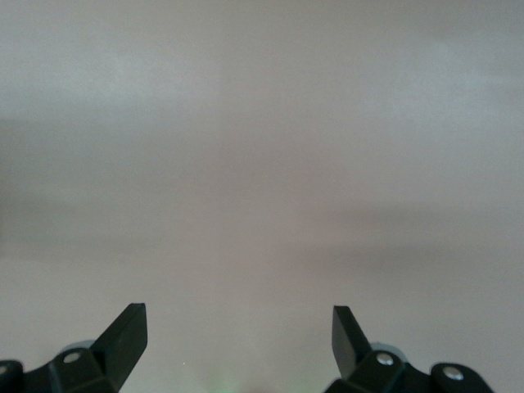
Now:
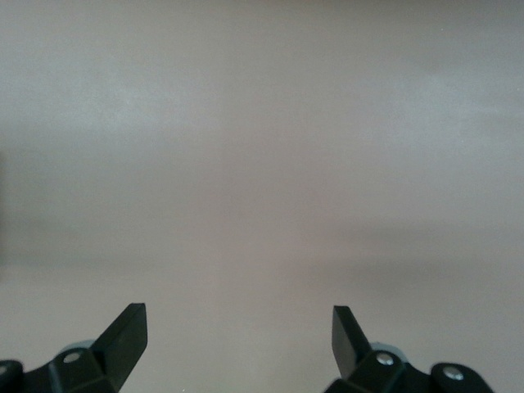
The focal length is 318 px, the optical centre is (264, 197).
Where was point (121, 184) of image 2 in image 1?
[116, 158]
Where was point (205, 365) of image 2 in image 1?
[204, 339]
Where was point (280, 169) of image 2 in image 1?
[279, 142]
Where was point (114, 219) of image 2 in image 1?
[109, 194]
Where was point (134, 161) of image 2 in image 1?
[129, 134]
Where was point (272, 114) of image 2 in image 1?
[271, 83]
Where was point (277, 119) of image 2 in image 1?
[277, 88]
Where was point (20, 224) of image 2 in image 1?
[14, 199]
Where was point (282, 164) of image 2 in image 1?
[282, 137]
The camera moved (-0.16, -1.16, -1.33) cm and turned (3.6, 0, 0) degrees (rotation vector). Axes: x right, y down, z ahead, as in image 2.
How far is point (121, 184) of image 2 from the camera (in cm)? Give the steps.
Same point in image 1: (116, 158)
Lens distortion: small
Without the rotation = (116, 158) rotated by (-3.6, 0, 0) degrees = (117, 178)
Disparity in y = 178 − 184 = -6 px, too small to triangulate
Estimated depth ≈ 56.4 cm
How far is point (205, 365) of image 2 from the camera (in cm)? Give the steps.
Same point in image 1: (204, 339)
Lens distortion: small
Without the rotation = (204, 339) rotated by (-3.6, 0, 0) degrees = (202, 364)
Disparity in x = 202 − 205 = -3 px, too small to triangulate
Estimated depth ≈ 61.5 cm
